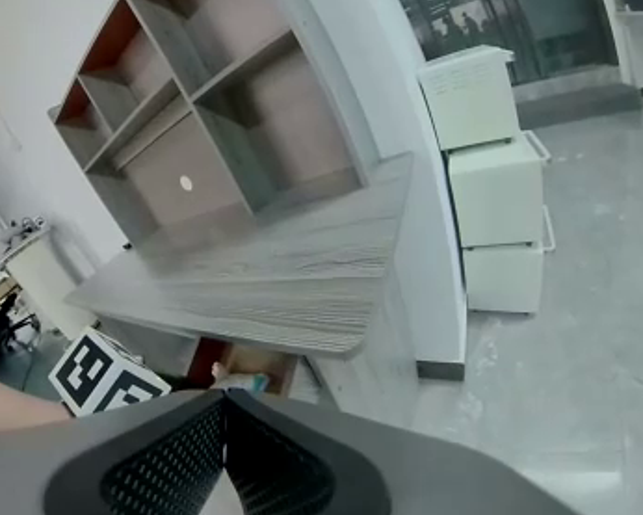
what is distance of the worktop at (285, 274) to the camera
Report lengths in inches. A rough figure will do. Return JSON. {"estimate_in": 13}
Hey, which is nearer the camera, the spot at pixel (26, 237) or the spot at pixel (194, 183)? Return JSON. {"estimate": "spot at pixel (194, 183)"}
